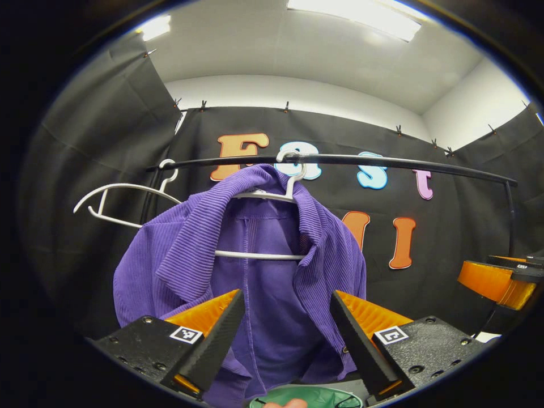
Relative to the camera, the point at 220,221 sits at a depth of 18 centimetres.
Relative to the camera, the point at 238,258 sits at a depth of 24 centimetres.
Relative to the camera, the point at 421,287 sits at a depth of 59 centimetres.
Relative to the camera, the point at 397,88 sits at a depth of 131 centimetres.
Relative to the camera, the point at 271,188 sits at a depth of 28 centimetres.
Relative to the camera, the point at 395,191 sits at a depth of 78 centimetres.
